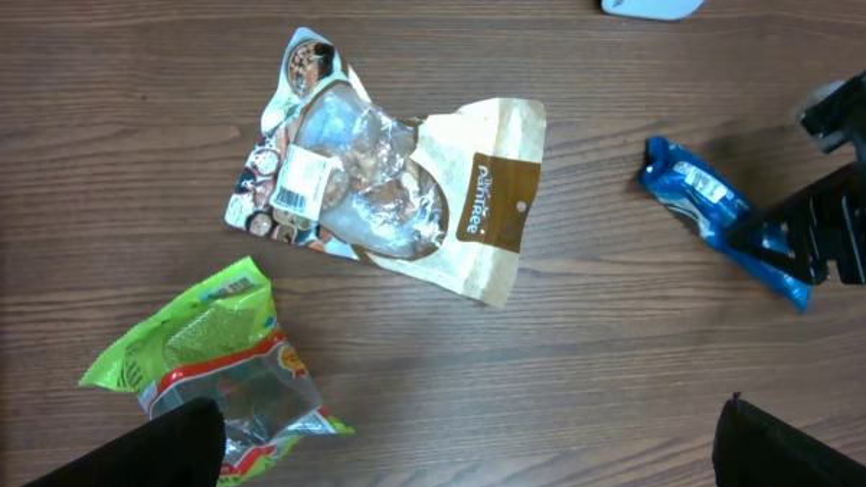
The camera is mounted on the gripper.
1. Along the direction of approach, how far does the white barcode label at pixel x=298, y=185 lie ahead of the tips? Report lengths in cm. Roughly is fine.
About 26 centimeters.
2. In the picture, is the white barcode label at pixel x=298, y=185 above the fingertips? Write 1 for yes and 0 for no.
1.
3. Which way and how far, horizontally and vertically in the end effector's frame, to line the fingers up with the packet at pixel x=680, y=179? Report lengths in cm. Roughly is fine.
18 centimeters right and 4 centimeters down.
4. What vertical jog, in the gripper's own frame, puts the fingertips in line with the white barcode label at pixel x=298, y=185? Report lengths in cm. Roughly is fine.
3 centimeters down.
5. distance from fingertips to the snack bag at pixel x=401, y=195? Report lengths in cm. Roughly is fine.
About 28 centimeters.
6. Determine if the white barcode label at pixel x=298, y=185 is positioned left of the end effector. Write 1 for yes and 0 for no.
1
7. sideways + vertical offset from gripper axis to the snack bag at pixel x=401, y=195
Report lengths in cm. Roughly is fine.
5 centimeters left and 4 centimeters down.
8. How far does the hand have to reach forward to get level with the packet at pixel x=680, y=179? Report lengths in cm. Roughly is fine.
About 31 centimeters.
